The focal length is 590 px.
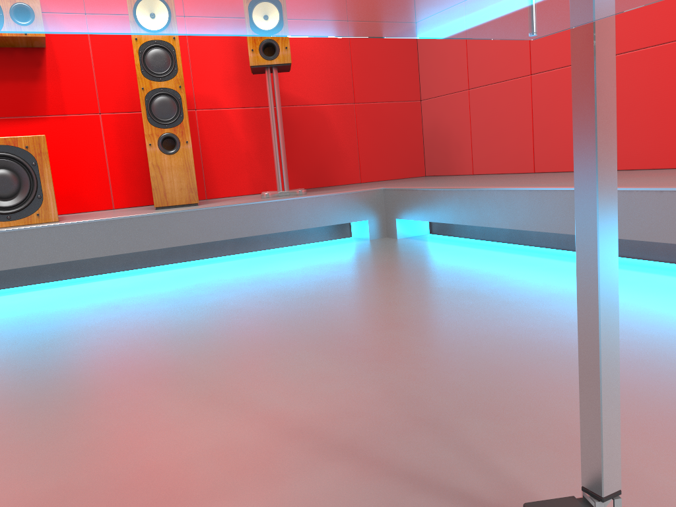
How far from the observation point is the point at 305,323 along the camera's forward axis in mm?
1480

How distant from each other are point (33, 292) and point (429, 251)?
157 cm

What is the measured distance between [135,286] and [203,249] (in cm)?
58

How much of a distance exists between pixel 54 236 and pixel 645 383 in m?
2.12

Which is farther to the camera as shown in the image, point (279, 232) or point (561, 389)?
point (279, 232)

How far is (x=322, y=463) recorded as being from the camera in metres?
0.78

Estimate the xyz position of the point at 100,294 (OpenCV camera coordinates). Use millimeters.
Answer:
(-858, 147, 2117)

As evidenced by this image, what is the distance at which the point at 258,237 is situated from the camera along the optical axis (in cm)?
287

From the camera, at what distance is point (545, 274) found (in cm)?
180

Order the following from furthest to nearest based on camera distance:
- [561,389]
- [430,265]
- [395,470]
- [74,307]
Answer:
[430,265] > [74,307] > [561,389] > [395,470]

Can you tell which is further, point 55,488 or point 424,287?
point 424,287

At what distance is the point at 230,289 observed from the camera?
1996 mm

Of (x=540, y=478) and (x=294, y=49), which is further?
(x=294, y=49)

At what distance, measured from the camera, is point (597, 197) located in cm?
49

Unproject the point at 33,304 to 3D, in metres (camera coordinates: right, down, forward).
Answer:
(-1.06, 0.18, 2.04)

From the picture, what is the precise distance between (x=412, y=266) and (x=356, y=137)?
1771 millimetres

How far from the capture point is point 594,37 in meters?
0.47

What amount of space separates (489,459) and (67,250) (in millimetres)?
2033

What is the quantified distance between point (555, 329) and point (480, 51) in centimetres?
245

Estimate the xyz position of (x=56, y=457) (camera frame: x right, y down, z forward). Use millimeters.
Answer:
(-418, 302, 869)

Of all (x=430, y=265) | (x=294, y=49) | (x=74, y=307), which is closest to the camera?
(x=74, y=307)

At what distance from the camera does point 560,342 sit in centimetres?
117

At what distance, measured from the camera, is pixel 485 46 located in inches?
129
